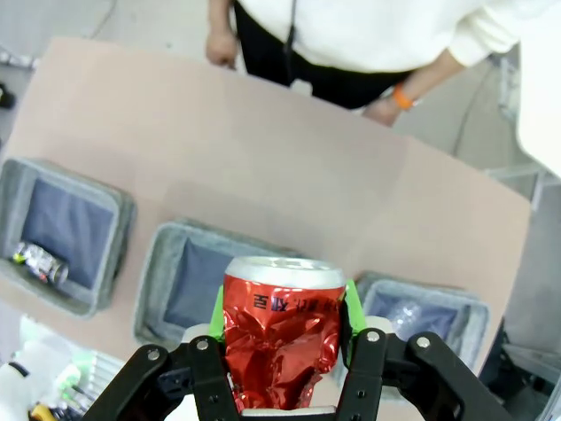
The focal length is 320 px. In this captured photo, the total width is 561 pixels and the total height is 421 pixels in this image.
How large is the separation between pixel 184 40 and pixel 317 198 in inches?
51.03

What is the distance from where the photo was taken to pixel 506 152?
62.27 inches

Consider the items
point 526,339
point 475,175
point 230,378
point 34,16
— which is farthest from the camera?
point 526,339

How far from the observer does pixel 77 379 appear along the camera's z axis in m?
0.636

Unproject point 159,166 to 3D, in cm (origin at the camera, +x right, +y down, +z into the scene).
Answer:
(-21.9, -8.1, 55.7)

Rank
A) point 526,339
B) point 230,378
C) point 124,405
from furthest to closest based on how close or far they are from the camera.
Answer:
point 526,339 > point 230,378 > point 124,405

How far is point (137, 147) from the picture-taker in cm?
55.3

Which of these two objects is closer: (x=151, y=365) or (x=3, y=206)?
(x=151, y=365)

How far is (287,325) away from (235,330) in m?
0.019

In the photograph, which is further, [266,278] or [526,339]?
[526,339]

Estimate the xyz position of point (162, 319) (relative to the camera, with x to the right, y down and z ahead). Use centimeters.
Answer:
(-21.5, 19.8, 54.3)

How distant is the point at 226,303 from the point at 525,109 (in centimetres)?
91.0

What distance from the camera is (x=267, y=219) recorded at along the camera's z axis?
0.574 m

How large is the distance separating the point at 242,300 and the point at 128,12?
6.132 ft

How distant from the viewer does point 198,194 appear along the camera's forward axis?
1.847 feet

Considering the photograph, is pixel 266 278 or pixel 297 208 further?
pixel 297 208

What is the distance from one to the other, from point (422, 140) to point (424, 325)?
3.860 ft

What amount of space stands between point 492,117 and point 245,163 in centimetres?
171.6

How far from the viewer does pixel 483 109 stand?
5.146ft

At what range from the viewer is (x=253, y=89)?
57.5 centimetres

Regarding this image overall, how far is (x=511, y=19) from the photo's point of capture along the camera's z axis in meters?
0.316

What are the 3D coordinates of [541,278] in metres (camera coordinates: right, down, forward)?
(1.781, 0.451, 1.655)

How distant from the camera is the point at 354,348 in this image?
101 mm
